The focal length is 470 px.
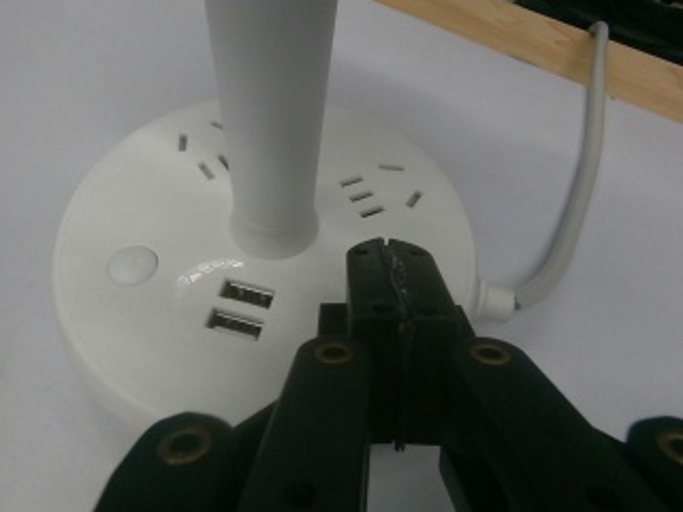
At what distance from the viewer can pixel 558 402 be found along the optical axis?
61 millimetres

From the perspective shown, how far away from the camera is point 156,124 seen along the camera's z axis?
147 millimetres

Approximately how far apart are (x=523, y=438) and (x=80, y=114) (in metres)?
0.200

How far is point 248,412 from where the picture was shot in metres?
0.102

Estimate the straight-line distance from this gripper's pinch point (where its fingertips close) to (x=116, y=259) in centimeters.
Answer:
6.7

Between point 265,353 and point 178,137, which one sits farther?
point 178,137

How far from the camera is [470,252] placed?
0.133 meters

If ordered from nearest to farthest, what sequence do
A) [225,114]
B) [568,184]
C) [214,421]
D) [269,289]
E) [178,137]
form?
[214,421]
[225,114]
[269,289]
[178,137]
[568,184]

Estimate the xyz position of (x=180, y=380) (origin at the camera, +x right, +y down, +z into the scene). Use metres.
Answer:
(-0.036, 0.028, 0.105)

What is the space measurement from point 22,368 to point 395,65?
0.199 metres

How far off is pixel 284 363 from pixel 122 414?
0.126ft

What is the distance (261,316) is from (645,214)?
167 millimetres

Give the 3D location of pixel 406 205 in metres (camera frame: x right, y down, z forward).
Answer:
(0.019, -0.015, 0.139)

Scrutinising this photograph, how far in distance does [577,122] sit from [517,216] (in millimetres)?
74

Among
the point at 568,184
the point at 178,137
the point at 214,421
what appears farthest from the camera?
the point at 568,184

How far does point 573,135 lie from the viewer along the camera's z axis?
0.214m

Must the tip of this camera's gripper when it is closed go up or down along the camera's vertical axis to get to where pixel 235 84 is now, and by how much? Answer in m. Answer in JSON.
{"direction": "up", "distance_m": 0.038}

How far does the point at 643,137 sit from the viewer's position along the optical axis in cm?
21.9

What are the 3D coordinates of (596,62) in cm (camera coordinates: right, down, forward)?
(13.7, -10.4, 24.8)

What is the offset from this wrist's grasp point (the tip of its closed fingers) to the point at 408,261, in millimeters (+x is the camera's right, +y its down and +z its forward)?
(6, -5, -17)

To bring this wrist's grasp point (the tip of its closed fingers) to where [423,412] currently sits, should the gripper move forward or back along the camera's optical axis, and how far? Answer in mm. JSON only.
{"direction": "back", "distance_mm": 36}

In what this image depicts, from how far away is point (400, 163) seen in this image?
0.149 meters

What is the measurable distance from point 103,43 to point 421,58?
15.3cm

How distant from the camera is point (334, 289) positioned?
0.120m

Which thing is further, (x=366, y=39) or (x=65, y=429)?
(x=366, y=39)

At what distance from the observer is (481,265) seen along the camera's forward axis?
6.58 inches

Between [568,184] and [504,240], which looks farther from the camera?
[568,184]
